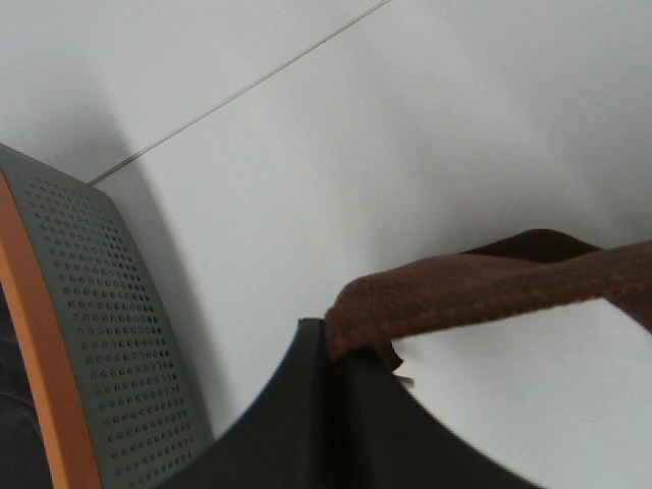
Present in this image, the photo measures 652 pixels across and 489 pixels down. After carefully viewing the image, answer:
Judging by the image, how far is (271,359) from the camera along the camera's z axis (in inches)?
17.74

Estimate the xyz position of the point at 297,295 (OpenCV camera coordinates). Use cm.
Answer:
(-2.4, 6.7, 45.7)

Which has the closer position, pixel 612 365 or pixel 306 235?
pixel 612 365

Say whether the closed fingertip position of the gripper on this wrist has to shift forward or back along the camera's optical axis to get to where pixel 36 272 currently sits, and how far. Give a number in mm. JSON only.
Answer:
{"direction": "forward", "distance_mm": 200}

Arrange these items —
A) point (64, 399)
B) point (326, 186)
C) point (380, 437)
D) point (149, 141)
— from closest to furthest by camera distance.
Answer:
1. point (380, 437)
2. point (64, 399)
3. point (326, 186)
4. point (149, 141)

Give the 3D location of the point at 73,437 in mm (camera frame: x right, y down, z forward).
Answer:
(-137, 118, 279)

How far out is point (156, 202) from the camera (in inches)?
20.04

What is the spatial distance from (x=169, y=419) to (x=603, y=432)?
0.33 m

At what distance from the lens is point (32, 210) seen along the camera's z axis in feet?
1.18

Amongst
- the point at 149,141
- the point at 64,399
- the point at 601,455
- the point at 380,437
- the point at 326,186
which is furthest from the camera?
the point at 149,141

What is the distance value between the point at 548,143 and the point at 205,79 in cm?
33.8

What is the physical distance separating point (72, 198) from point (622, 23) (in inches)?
19.57

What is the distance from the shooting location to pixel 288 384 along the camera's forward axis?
0.285 feet

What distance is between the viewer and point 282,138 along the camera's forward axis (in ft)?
1.61

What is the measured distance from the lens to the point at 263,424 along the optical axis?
0.246 ft

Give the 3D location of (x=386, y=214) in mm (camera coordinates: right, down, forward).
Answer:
(57, -7, 454)

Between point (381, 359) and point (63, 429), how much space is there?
0.822ft

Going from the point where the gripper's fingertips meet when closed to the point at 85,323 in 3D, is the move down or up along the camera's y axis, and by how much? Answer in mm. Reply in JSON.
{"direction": "down", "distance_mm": 38}

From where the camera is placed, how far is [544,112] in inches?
17.36

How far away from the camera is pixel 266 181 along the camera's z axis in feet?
1.60

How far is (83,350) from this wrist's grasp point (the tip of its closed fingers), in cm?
26.8

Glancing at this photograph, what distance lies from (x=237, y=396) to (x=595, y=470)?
29.0 cm

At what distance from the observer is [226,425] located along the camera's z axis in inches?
17.63

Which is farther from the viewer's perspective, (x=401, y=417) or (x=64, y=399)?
(x=64, y=399)

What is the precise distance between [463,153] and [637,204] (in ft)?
0.47

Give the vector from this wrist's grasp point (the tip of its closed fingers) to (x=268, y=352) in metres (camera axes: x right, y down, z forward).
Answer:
(-0.050, 0.086, 0.331)

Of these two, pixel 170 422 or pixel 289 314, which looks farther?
pixel 289 314
